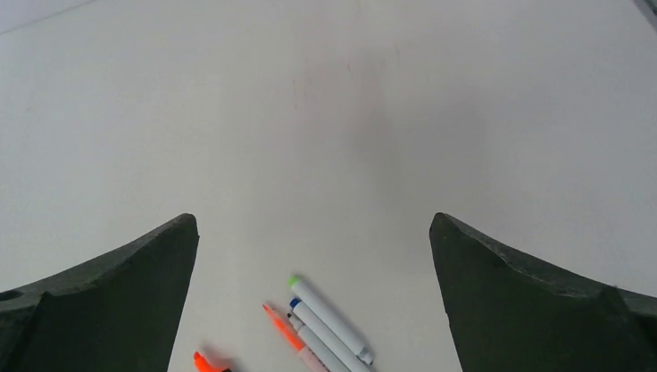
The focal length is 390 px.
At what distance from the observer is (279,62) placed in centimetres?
39.4

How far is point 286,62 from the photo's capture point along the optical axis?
392 mm

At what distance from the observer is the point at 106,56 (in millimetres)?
476

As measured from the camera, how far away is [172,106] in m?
0.41

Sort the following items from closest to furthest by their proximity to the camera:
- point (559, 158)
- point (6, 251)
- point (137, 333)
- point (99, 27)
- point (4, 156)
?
1. point (137, 333)
2. point (559, 158)
3. point (6, 251)
4. point (4, 156)
5. point (99, 27)

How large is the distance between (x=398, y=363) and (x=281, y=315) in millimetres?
89

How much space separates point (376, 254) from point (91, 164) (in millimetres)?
320

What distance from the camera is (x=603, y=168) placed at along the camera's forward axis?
27.4 centimetres

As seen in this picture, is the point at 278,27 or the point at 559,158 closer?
the point at 559,158

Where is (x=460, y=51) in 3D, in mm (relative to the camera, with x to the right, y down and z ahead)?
(118, -121, 344)

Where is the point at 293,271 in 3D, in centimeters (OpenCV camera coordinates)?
(-2.8, 6.6, 29.9)

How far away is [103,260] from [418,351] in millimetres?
217

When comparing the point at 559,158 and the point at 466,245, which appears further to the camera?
the point at 559,158

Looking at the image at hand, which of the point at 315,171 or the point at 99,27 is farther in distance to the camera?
the point at 99,27

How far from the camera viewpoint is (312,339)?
268mm

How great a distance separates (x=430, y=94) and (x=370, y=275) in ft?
0.54

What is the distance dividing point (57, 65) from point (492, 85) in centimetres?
53.3

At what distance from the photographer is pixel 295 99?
1.210ft

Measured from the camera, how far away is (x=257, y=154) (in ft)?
1.16

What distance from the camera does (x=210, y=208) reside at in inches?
13.46

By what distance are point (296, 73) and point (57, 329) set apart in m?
0.34

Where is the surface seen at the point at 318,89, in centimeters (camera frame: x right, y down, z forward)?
(-1.0, -9.2, 36.7)

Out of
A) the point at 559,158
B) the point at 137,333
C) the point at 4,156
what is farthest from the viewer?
the point at 4,156
